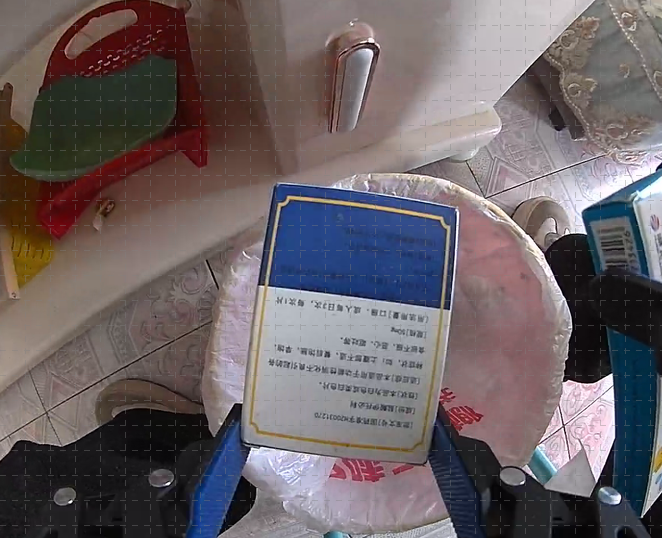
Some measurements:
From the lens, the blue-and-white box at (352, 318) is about four inches away.
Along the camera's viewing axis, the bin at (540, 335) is nine inches out.
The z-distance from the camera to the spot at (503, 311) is eleven inches.
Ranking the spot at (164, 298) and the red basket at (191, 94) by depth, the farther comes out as the spot at (164, 298).
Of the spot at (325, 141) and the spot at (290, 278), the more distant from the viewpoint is the spot at (325, 141).
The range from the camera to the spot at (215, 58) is fifteen inches.
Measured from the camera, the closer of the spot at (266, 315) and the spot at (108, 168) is the spot at (266, 315).
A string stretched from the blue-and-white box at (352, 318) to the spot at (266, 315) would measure one inch.
